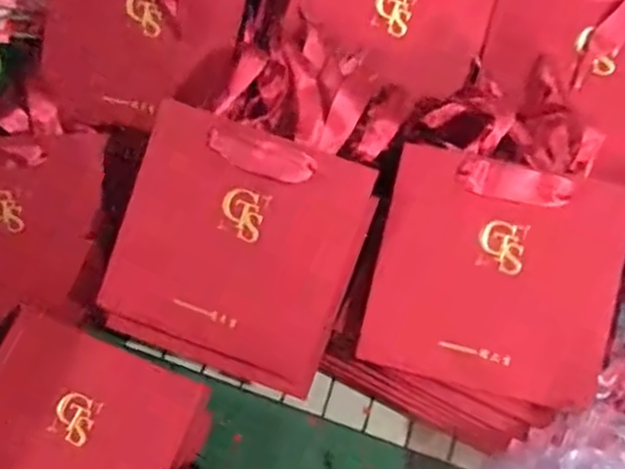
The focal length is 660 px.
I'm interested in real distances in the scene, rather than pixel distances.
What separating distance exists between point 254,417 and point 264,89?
230 millimetres

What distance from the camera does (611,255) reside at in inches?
16.29

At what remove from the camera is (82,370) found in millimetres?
427

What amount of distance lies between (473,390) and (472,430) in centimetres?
2.6

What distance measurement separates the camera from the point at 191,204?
0.40 meters

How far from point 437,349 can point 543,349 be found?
2.35 inches

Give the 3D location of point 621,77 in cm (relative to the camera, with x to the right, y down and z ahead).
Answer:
(20.0, -10.3, 45.9)

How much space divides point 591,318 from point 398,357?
11.3cm

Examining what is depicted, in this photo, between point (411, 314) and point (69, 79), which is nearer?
point (411, 314)

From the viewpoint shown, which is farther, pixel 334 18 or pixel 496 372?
pixel 334 18

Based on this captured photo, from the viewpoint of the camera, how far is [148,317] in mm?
410

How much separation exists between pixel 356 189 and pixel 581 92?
0.572ft

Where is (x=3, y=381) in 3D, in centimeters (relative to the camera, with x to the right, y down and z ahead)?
(-20.2, 9.7, 41.7)

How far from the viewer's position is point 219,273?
40.7cm

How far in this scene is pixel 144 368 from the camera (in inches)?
17.12

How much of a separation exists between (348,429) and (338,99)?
0.769ft

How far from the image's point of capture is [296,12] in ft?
1.53

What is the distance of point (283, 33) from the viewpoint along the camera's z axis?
0.47m

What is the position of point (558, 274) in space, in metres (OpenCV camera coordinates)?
(0.145, 0.023, 0.414)

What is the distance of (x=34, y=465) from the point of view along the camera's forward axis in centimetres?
40.6
